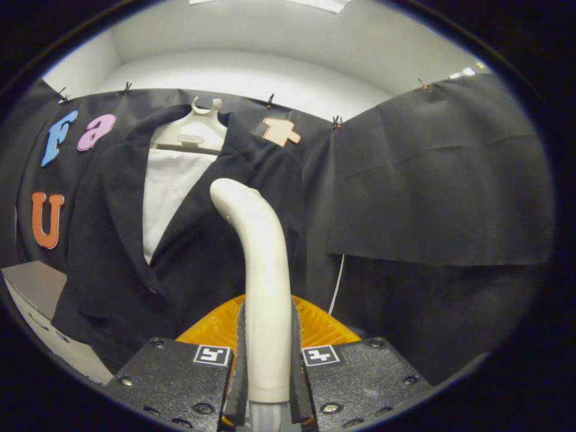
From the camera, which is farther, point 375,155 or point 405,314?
point 375,155

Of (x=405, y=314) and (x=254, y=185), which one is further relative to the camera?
(x=405, y=314)

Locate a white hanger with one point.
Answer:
[194,129]

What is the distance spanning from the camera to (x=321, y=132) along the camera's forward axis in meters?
0.95

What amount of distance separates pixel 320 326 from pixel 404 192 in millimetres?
578

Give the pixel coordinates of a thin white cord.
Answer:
[337,288]

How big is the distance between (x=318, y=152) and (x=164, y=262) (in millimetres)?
911

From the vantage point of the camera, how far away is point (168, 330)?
174 mm

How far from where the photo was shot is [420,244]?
43.6 centimetres

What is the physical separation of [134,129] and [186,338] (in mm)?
331

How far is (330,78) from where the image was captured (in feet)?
3.39

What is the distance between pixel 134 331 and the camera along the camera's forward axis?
14.8 centimetres

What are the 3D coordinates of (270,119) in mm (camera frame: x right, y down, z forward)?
(-73, -540, 826)

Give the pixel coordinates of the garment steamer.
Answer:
(257,252)

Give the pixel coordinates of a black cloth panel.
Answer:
(440, 180)

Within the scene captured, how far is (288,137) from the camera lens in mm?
847

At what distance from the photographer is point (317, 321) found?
3.77 inches

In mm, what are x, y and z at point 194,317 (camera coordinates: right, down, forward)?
(-120, 155, 199)

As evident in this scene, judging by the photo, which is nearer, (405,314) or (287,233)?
(287,233)

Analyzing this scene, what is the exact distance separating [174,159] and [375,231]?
606 millimetres

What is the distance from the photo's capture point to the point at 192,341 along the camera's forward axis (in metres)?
0.07

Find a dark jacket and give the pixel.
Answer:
(122, 240)
